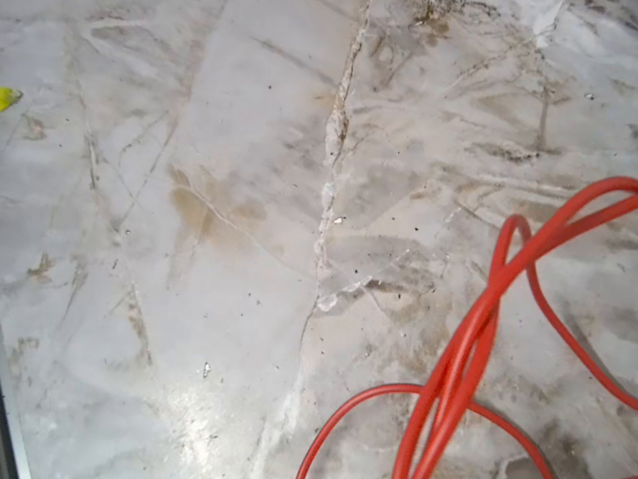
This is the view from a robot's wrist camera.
Does the surface at 414,280 fall at a range of less than 30 centimetres from the camera? Return a boolean.
True

How far away from the viewer does the surface at 394,243 sit? Roughly is fine. Say it as you would aloud.
Twenty-one centimetres.

Estimate the camera's range to the surface at 519,46. Roughly is fine. Say it as you would aloud.
Twenty-three centimetres.

Please tell me the depth of the surface at 364,325 as seen from the camera. Roughly is fine. Say it as you would aloud.
Twenty centimetres.

What's the front-to-back distance from the surface at 488,371 to the surface at 509,103, relative to the camera? Roughly is fine. Say it as you would aloud.
Five centimetres.

